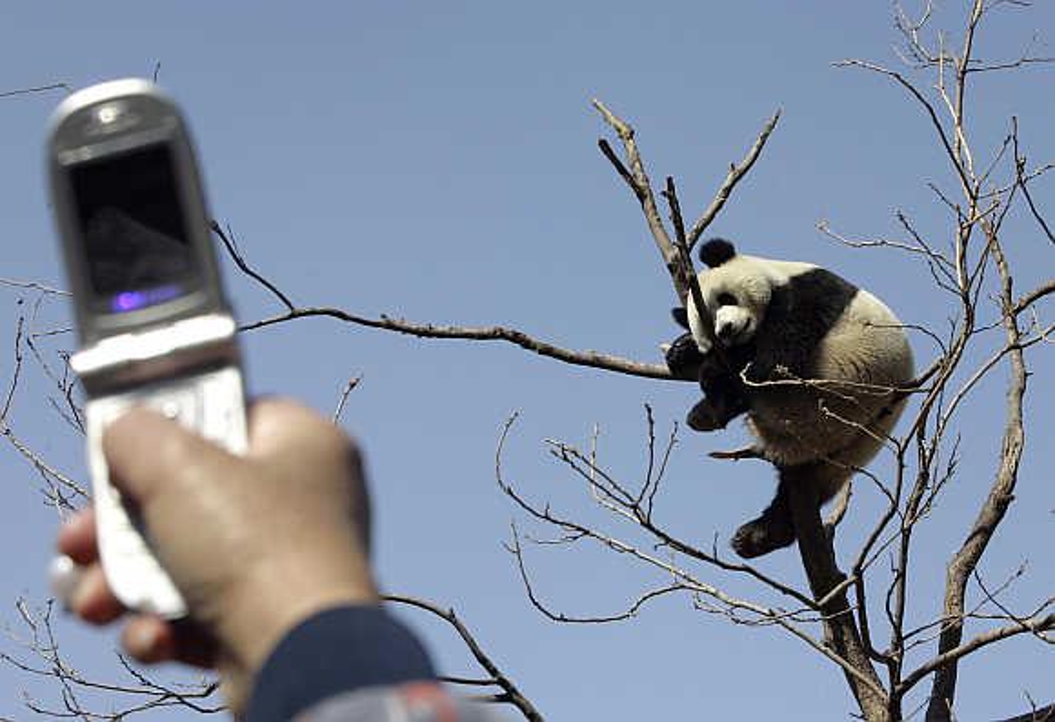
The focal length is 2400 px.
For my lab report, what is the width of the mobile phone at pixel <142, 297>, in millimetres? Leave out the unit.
48
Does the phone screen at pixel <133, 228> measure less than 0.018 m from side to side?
no
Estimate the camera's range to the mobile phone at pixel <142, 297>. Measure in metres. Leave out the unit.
0.761
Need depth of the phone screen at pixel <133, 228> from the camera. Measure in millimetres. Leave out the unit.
773
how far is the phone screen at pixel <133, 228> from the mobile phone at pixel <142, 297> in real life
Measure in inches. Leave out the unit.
1.0
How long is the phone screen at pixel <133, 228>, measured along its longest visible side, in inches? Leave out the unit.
1.9
